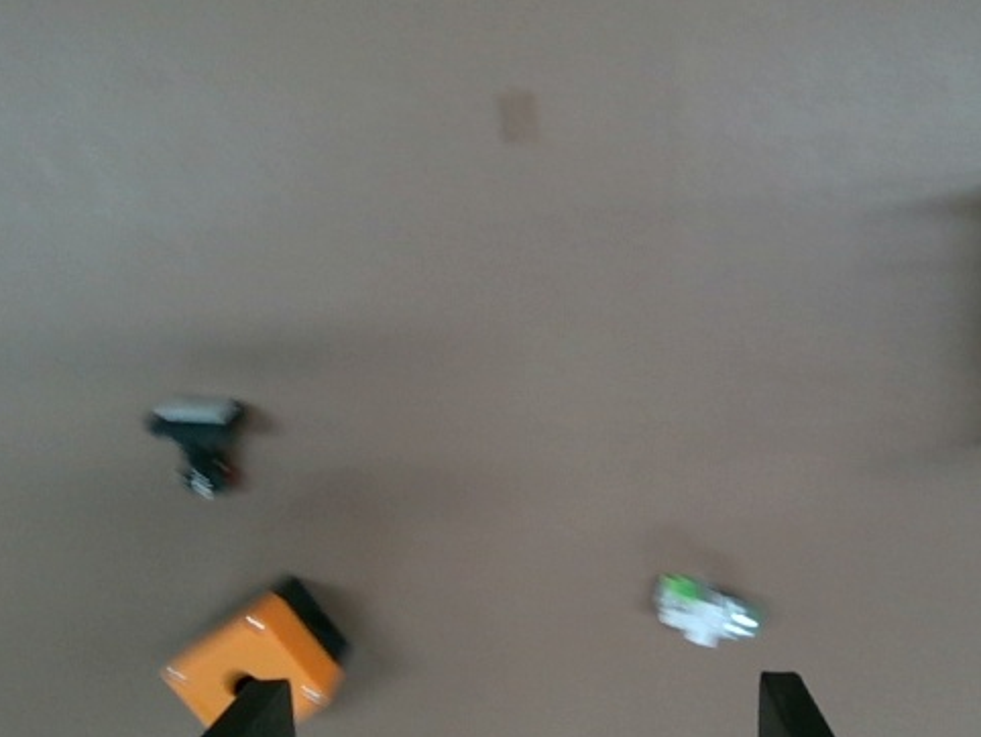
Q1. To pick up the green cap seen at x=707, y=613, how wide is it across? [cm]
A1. 3.9

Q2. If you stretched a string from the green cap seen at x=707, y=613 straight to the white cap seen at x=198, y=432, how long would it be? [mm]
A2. 350

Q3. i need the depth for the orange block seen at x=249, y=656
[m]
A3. 0.496

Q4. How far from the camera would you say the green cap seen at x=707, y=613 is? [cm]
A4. 52.6

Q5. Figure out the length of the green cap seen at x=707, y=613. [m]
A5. 0.074

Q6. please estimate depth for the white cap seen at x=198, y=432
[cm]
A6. 49.7

